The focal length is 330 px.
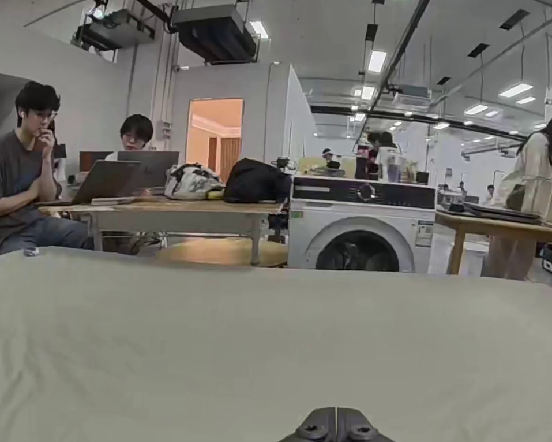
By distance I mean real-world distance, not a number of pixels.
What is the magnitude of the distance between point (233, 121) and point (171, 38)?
2.146m

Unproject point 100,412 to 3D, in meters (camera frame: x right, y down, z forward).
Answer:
(-0.214, 0.206, 0.304)

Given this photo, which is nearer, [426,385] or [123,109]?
[426,385]

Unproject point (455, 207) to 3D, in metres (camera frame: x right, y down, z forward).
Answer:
(0.750, -0.077, 1.247)

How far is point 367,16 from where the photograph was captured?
6.265 metres

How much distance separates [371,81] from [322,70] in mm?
1196

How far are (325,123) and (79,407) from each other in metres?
7.785

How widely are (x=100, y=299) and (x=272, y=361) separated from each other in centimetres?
44.6

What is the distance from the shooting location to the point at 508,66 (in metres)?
5.674

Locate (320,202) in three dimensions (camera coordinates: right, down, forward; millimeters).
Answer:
(172, -73, 1263)

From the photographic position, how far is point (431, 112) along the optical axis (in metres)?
7.311

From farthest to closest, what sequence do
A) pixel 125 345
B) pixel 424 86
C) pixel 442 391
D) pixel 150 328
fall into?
pixel 424 86
pixel 150 328
pixel 125 345
pixel 442 391

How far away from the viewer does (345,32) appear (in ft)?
22.002

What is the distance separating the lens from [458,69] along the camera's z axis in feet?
22.755

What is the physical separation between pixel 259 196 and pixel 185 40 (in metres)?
5.019

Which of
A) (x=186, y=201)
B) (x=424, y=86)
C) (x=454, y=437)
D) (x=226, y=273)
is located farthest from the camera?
(x=424, y=86)

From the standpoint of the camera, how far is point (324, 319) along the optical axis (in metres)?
0.597

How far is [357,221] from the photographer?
1.246 metres

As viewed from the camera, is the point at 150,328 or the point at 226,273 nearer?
the point at 150,328

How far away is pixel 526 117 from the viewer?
19.316ft

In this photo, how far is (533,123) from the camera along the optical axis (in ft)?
18.845

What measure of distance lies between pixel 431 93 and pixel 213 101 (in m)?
5.248

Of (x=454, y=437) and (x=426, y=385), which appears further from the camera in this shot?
(x=426, y=385)
